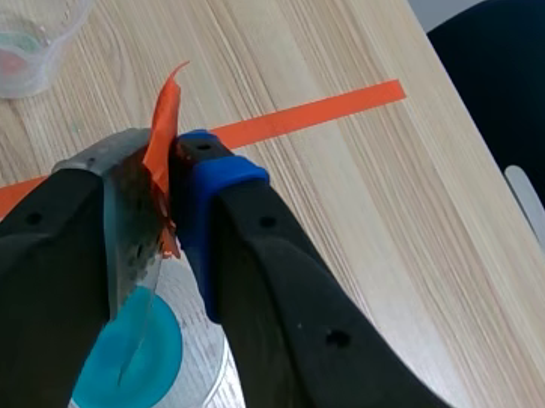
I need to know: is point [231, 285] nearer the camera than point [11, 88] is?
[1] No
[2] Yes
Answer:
[2] Yes
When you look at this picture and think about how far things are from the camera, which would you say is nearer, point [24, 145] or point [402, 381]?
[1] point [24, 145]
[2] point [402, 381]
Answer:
[2] point [402, 381]
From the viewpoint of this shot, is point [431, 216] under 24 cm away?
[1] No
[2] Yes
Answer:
[1] No
